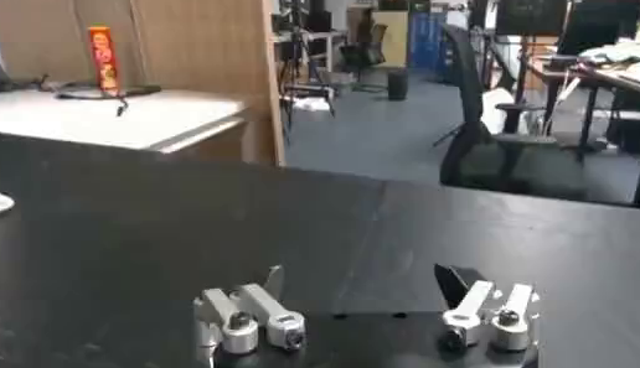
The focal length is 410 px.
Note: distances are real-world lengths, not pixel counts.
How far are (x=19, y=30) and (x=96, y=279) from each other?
2184mm

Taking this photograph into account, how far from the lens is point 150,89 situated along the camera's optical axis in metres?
1.445

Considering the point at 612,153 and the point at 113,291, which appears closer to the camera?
the point at 113,291

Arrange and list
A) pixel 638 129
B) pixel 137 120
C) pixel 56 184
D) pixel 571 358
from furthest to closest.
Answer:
1. pixel 638 129
2. pixel 137 120
3. pixel 56 184
4. pixel 571 358

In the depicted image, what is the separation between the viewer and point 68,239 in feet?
1.549

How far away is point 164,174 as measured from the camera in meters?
0.661

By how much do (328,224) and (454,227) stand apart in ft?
0.493

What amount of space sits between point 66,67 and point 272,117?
137.9 centimetres

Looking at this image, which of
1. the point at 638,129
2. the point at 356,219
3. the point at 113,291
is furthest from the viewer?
the point at 638,129

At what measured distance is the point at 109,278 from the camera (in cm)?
40.1

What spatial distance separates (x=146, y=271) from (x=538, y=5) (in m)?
2.245

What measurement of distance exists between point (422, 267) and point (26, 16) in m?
2.314

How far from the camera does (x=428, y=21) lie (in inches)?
259.95

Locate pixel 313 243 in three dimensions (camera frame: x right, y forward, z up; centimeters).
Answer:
(-0.7, 45.1, -6.5)

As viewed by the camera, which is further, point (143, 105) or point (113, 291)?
point (143, 105)

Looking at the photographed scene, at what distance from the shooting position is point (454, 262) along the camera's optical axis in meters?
0.406

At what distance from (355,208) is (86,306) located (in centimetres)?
30.8

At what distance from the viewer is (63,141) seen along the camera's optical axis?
0.854 m

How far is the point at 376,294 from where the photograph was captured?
36.6 centimetres

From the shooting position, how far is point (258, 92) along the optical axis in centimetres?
158.2

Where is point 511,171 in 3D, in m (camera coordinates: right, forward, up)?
(0.688, 1.410, 0.044)

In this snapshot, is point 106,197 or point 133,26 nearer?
point 106,197

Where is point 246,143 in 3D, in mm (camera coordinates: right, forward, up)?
(-241, 1351, 135)
